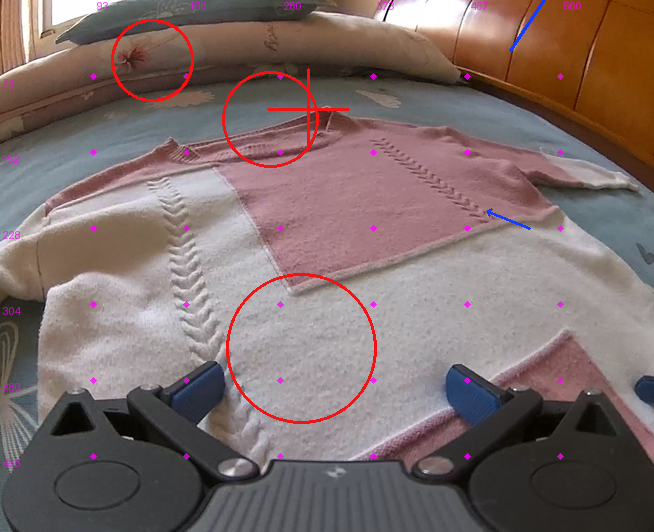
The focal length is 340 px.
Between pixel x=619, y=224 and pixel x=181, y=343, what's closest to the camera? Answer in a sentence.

Weighing pixel x=619, y=224 against pixel x=181, y=343 for camera distance, the nearer is pixel x=181, y=343.

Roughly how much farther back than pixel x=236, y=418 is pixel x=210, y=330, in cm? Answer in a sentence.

Along the optical axis, pixel x=210, y=330 is offset behind pixel x=236, y=418 by 3.5 centimeters.

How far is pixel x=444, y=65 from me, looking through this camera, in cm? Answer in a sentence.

The range from the camera to pixel x=444, y=65 is 86.8 centimeters.

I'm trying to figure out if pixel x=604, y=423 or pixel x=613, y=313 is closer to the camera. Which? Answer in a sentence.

For pixel x=604, y=423 versus pixel x=613, y=313, closer to the camera is pixel x=604, y=423.

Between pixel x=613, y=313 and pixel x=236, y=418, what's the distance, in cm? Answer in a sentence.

The distance from pixel x=613, y=313 to pixel x=236, y=418 is 26.3 centimeters.

